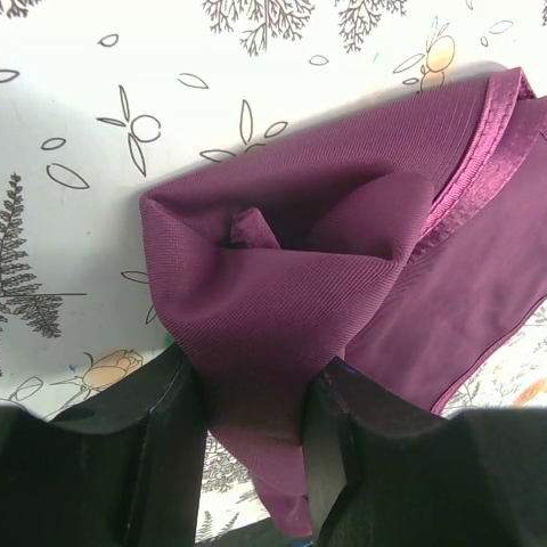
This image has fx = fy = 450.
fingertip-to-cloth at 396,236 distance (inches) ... 2.3
